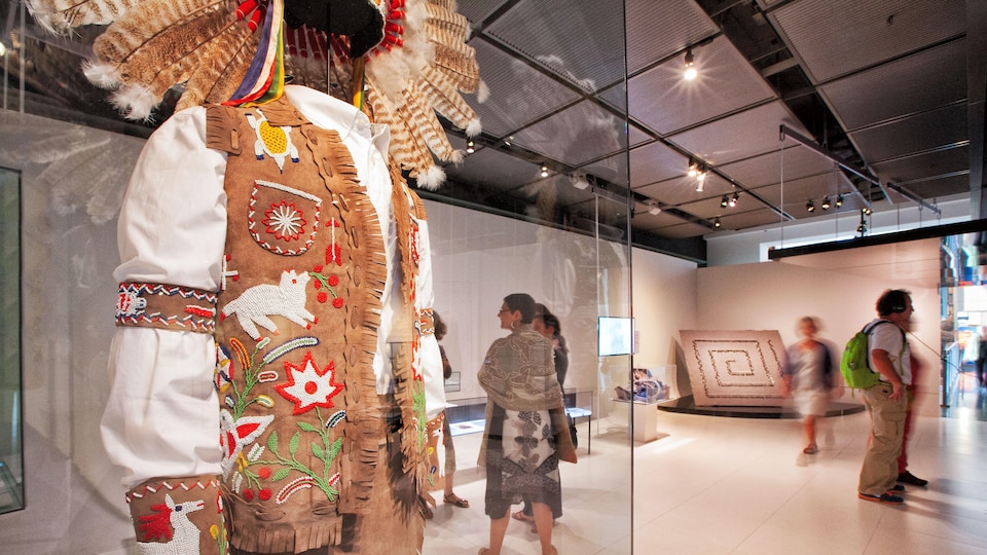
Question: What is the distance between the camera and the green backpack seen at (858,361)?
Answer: 4.50 m.

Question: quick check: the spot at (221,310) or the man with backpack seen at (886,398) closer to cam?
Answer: The spot at (221,310).

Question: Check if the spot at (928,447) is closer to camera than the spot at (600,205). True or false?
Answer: False.

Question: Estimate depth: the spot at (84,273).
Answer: 1.68 m.

